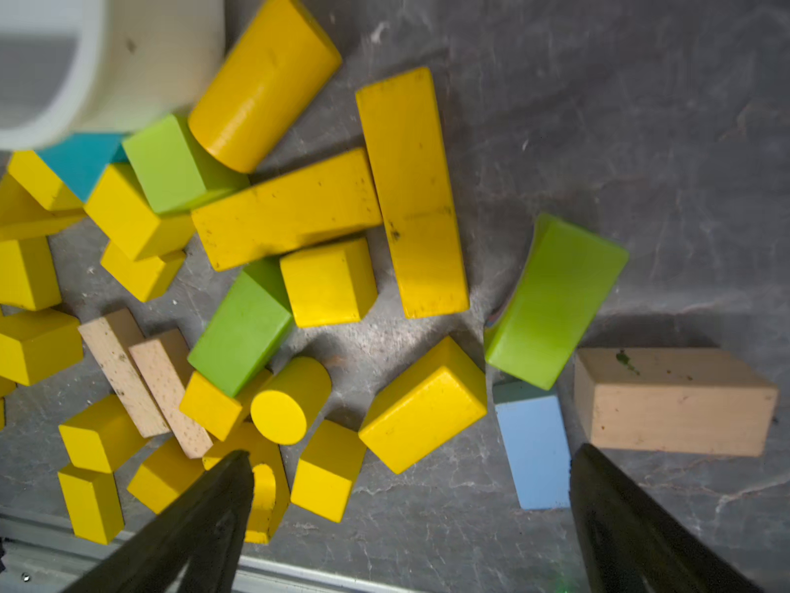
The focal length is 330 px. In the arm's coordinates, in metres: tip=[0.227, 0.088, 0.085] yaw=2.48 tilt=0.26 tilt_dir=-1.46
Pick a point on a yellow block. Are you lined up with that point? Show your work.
Yellow block: pixel (422, 405)
Going straight down, the gripper lands at: (430, 377)
Error right in the image ≈ -0.004 m
Error up in the image ≈ -0.013 m
Image right, in the arm's axes = (cos(yaw), sin(yaw)) = (cos(2.48), sin(2.48)) = (-0.789, 0.614)
Image up, in the arm's axes = (-sin(yaw), cos(yaw)) = (-0.614, -0.789)
Move = error right * image right + error up * image up = -0.004 * (-0.789, 0.614) + (-0.013) * (-0.614, -0.789) = (0.011, 0.008) m
Target = tip + move = (0.227, 0.088) + (0.011, 0.008) = (0.238, 0.096) m
Length of the move = sqrt(0.011^2 + 0.008^2) = 0.014 m
Lined up (within 0.02 m)? 0.014 < 0.02, so yes
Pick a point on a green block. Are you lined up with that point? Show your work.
Green block: pixel (556, 303)
Going straight down, the gripper lands at: (430, 377)
Error right in the image ≈ 0.047 m
Error up in the image ≈ 0.036 m
Image right, in the arm's axes = (cos(yaw), sin(yaw)) = (cos(2.48), sin(2.48)) = (-0.789, 0.614)
Image up, in the arm's axes = (-sin(yaw), cos(yaw)) = (-0.614, -0.789)
Move = error right * image right + error up * image up = 0.047 * (-0.789, 0.614) + 0.036 * (-0.614, -0.789) = (-0.059, 0.000) m
Target = tip + move = (0.227, 0.088) + (-0.059, 0.000) = (0.168, 0.088) m
Length of the move = sqrt((-0.059)^2 + 0.000^2) = 0.059 m
Lined up (within 0.02 m)? 0.059 >= 0.02, so no
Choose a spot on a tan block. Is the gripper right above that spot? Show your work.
Tan block: pixel (674, 400)
Going straight down, the gripper lands at: (430, 377)
Error right in the image ≈ 0.093 m
Error up in the image ≈ 0.003 m
Image right, in the arm's axes = (cos(yaw), sin(yaw)) = (cos(2.48), sin(2.48)) = (-0.789, 0.614)
Image up, in the arm's axes = (-sin(yaw), cos(yaw)) = (-0.614, -0.789)
Move = error right * image right + error up * image up = 0.093 * (-0.789, 0.614) + 0.003 * (-0.614, -0.789) = (-0.075, 0.055) m
Target = tip + move = (0.227, 0.088) + (-0.075, 0.055) = (0.152, 0.143) m
Length of the move = sqrt((-0.075)^2 + 0.055^2) = 0.093 m
Lined up (within 0.02 m)? 0.093 >= 0.02, so no
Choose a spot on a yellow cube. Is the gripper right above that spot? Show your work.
Yellow cube: pixel (325, 472)
Going straight down, the gripper lands at: (430, 377)
Error right in the image ≈ -0.052 m
Error up in the image ≈ -0.057 m
Image right, in the arm's axes = (cos(yaw), sin(yaw)) = (cos(2.48), sin(2.48)) = (-0.789, 0.614)
Image up, in the arm's axes = (-sin(yaw), cos(yaw)) = (-0.614, -0.789)
Move = error right * image right + error up * image up = -0.052 * (-0.789, 0.614) + (-0.057) * (-0.614, -0.789) = (0.076, 0.013) m
Target = tip + move = (0.227, 0.088) + (0.076, 0.013) = (0.303, 0.101) m
Length of the move = sqrt(0.076^2 + 0.013^2) = 0.077 m
Lined up (within 0.02 m)? 0.077 >= 0.02, so no
